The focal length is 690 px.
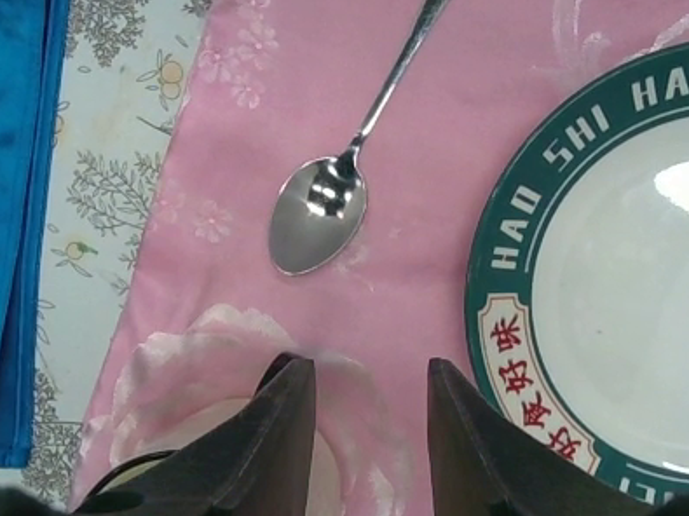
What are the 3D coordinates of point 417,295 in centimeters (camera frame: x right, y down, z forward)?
(3.2, 1.6, 29.3)

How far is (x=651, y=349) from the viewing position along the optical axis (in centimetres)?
27.6

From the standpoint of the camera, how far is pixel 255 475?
83 millimetres

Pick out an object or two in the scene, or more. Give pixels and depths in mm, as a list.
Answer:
- spoon [320,215]: 286 mm

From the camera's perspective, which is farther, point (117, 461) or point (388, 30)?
point (117, 461)

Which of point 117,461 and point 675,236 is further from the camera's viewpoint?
point 117,461

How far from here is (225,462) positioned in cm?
8.8

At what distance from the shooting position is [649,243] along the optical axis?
0.273 meters

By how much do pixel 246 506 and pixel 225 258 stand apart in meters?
0.233

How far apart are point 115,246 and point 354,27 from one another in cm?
14.5

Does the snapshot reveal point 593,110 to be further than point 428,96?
No

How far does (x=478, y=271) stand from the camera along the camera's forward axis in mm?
273

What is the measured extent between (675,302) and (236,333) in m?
0.187

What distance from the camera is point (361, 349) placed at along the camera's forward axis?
0.299 metres

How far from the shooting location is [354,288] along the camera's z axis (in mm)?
297

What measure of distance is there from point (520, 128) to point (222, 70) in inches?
4.94

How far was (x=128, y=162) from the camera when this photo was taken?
1.031 ft

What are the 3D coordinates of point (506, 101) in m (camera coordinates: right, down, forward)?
(0.067, -0.064, 0.281)
